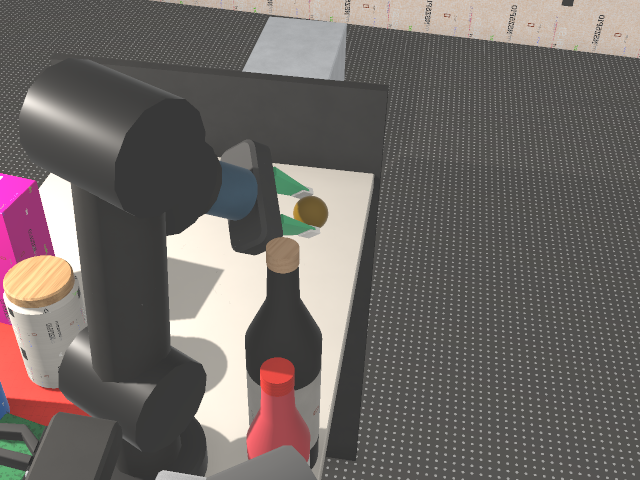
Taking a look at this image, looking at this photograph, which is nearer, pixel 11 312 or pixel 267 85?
pixel 11 312

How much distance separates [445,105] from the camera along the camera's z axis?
313.3 centimetres

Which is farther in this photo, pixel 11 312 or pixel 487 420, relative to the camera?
pixel 487 420

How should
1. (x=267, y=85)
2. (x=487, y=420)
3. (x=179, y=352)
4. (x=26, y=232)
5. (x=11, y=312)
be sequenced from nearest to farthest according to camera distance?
(x=179, y=352) < (x=11, y=312) < (x=26, y=232) < (x=267, y=85) < (x=487, y=420)

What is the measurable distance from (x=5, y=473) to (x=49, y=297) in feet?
0.61

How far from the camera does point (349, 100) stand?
1.24 metres

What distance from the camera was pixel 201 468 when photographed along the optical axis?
2.753ft

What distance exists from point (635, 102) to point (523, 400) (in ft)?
5.65

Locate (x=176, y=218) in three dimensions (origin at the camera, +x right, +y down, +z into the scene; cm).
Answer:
(-13.6, -2.0, 74.4)

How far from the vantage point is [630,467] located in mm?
1837

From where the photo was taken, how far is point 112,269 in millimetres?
653

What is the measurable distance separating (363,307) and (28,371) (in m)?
0.72

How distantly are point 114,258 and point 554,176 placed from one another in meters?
2.35

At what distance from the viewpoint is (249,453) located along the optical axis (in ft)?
2.40

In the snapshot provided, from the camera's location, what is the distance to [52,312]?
2.852 feet

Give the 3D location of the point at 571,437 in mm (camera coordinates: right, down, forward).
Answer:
(608, 477, 1899)

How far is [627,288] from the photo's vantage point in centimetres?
231.8

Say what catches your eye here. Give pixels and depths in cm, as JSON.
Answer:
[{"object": "ball", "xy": [311, 211], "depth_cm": 93.0}, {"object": "jar", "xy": [44, 313], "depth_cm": 86.5}]
